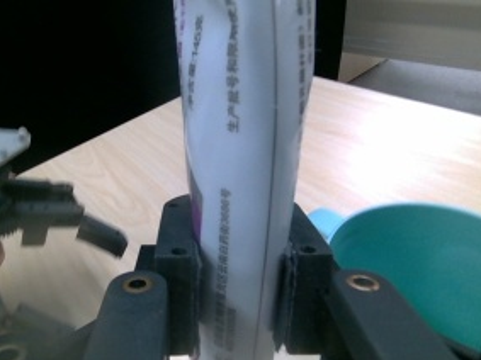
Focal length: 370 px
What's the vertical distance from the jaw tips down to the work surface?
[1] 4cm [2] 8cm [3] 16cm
[3] 16cm
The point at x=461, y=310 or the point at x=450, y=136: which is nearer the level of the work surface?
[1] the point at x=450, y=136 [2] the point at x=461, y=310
[1] the point at x=450, y=136
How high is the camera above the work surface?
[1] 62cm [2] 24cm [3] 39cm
[2] 24cm
